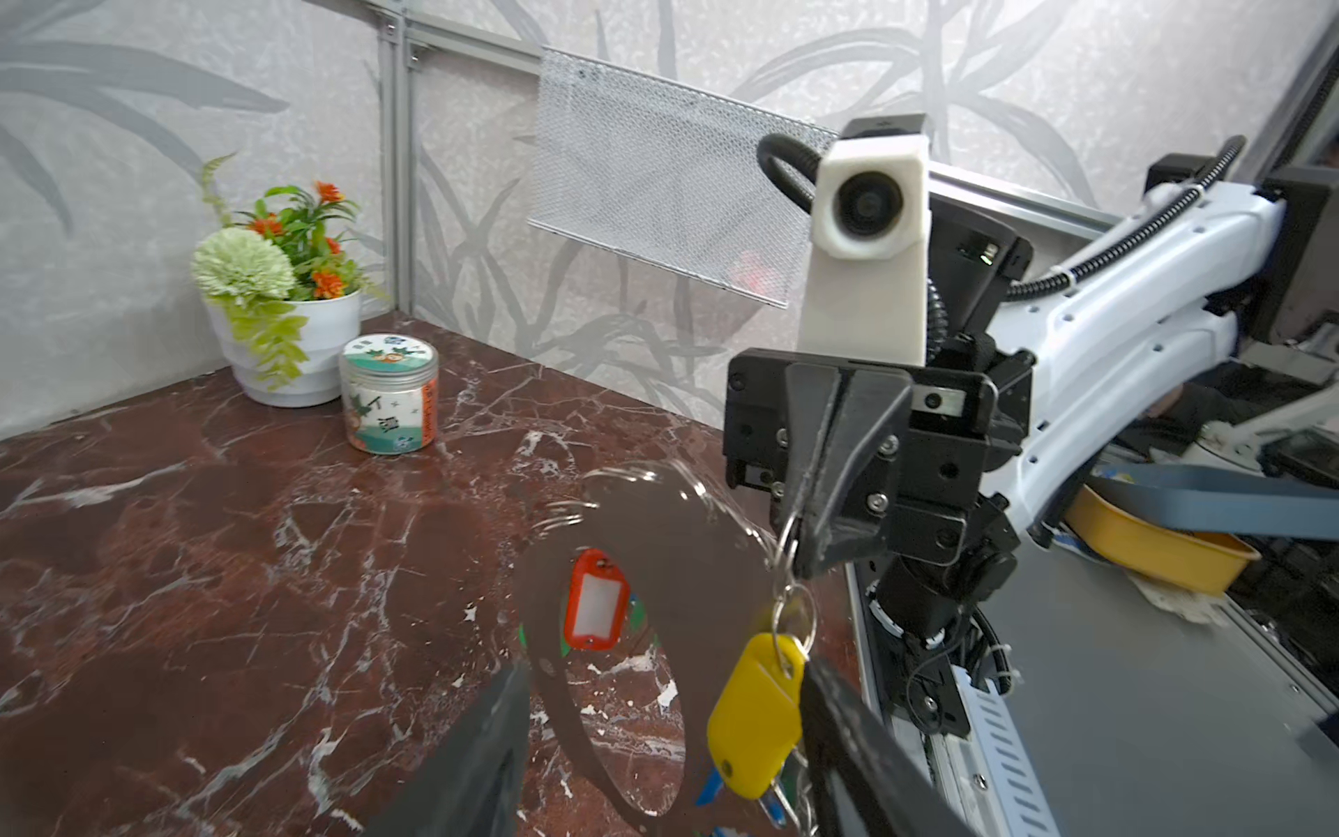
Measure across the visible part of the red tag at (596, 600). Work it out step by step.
Physical size ≈ 2.0 cm
Endpoints: (569, 596), (626, 606)
Size in pixels = sqrt((626 - 569)^2 + (606 - 596)^2) = 58 px
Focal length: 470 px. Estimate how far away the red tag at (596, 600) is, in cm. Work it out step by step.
Distance from the camera = focal length * physical size / size in pixels = 470 * 2.0 / 58 = 16.2 cm
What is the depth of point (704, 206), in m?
0.632
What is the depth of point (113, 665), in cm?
26.8
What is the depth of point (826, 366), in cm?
18.2
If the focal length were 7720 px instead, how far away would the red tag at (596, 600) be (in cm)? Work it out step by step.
Distance from the camera = focal length * physical size / size in pixels = 7720 * 2.0 / 58 = 266.2 cm
